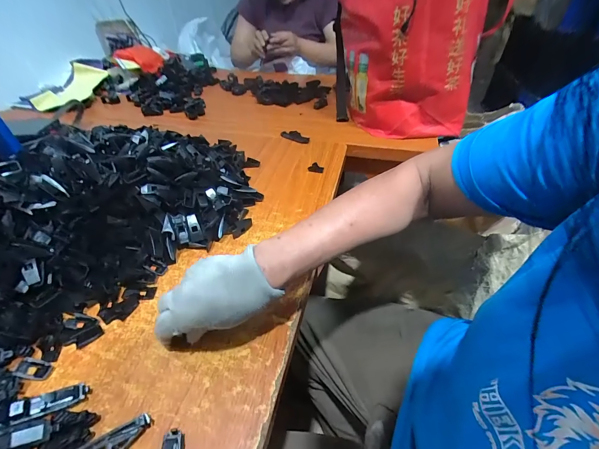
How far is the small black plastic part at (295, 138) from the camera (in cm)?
67.8
